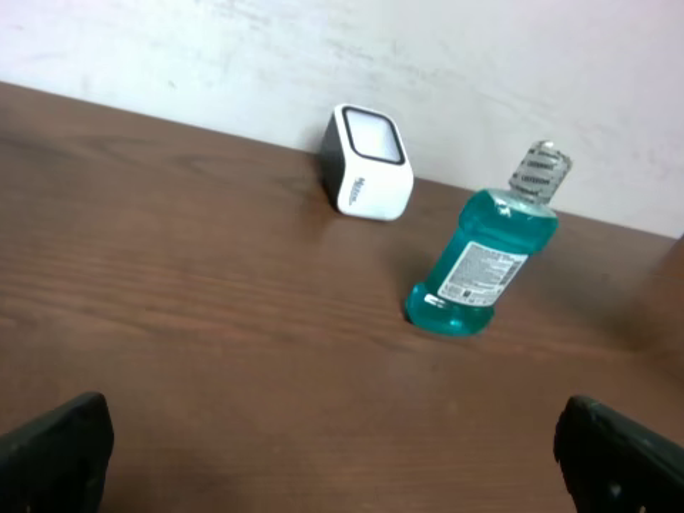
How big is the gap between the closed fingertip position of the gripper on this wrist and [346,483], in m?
0.194

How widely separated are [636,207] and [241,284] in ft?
2.571

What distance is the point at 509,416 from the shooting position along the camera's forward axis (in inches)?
14.15

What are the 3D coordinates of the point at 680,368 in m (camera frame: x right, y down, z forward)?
(0.380, 0.126, 0.524)

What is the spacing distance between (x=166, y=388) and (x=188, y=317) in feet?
0.197

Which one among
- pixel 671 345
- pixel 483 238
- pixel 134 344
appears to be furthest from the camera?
pixel 671 345

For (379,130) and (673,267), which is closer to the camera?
(379,130)

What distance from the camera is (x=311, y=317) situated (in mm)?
364

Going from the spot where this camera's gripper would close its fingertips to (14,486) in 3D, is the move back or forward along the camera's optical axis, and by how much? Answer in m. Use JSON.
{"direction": "back", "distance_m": 0.028}

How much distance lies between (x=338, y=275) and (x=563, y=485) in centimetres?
23.4

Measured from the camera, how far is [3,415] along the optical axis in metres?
0.221

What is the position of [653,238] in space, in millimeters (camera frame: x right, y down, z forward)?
(599, -34, 898)

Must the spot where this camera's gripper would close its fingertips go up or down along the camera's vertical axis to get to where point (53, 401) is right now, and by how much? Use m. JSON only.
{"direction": "down", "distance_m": 0.041}

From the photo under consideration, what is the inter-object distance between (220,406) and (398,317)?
18.4 centimetres

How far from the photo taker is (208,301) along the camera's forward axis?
0.334m

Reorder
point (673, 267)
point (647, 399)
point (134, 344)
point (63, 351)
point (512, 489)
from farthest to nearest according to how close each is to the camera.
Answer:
point (673, 267)
point (647, 399)
point (512, 489)
point (134, 344)
point (63, 351)

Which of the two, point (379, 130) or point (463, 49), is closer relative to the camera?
point (379, 130)

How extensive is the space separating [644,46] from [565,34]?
0.449ft

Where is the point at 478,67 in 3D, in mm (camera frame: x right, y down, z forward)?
(176, -244, 601)

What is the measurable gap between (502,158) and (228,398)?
571 mm

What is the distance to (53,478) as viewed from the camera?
0.076 metres

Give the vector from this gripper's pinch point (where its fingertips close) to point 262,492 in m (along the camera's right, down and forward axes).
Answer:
(-0.039, 0.091, 0.147)

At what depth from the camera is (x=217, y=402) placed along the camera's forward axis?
27.2 centimetres

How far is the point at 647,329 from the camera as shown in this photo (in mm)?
571

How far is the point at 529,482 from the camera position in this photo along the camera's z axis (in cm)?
31.4

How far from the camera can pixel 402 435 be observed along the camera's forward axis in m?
0.307
